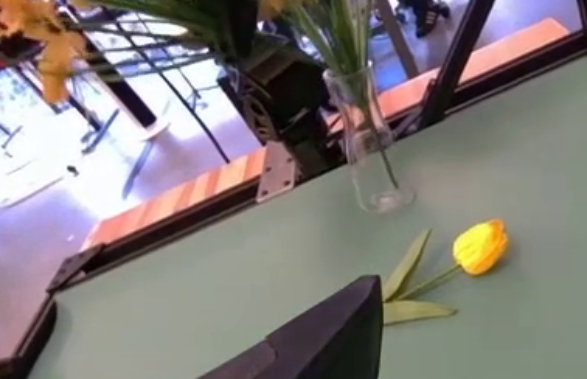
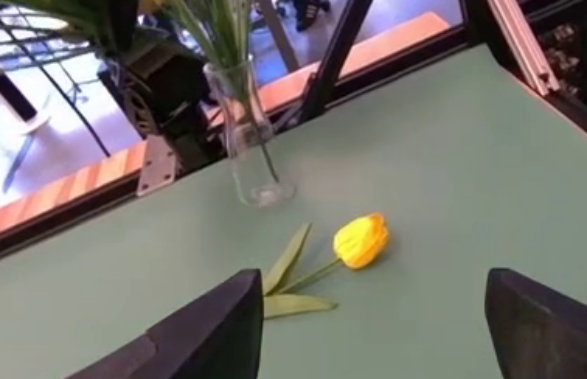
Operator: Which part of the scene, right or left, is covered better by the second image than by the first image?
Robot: Right
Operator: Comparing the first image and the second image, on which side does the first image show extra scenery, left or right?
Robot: Left
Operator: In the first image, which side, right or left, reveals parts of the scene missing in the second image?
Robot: Left
